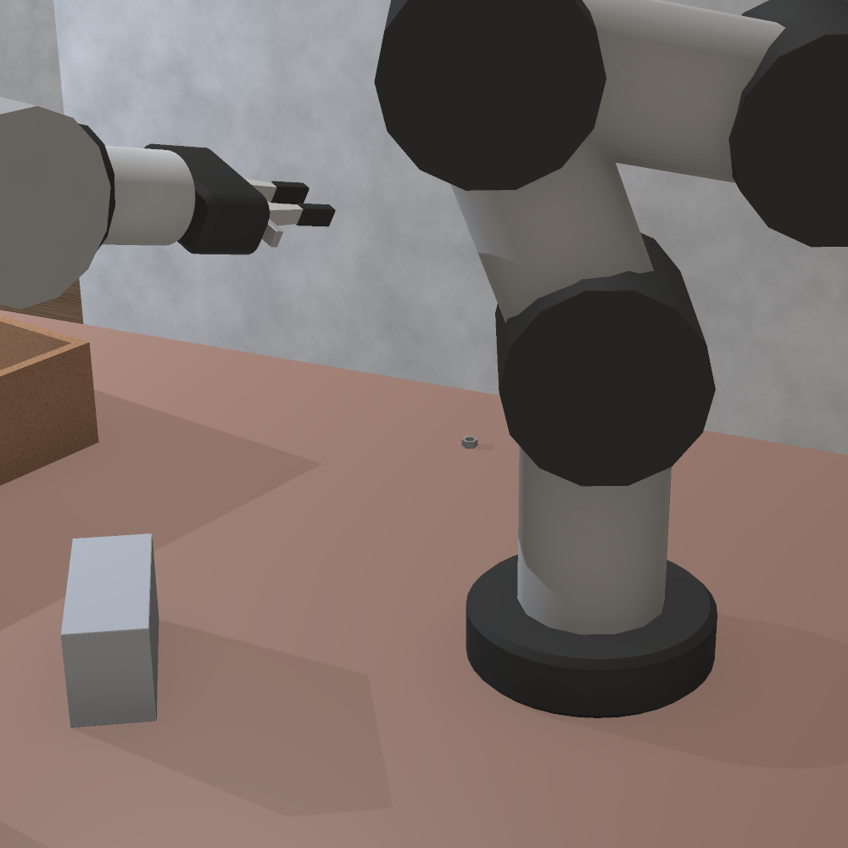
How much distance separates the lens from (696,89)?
2.668 ft

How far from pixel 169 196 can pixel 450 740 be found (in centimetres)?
36.3

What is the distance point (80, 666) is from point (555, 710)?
0.796 ft

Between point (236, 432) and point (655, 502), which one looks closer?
point (655, 502)

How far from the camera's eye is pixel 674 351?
2.722 feet

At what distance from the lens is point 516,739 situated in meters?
0.885

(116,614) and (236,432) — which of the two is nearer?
(116,614)

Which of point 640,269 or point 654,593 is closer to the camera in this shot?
point 640,269

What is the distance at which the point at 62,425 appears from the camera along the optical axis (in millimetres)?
1198

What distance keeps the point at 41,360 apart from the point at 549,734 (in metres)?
0.469

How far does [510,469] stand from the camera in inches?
46.53

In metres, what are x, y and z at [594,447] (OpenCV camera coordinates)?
(0.082, 0.011, 0.850)

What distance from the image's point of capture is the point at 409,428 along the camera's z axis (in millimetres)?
1247

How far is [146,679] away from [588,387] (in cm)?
27.0

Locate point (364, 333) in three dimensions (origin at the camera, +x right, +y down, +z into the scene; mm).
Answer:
(-59, -90, 1747)

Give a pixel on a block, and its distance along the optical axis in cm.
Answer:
(111,631), 88.0 cm

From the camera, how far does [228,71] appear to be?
1.705 m

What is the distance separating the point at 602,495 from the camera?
87.9 cm
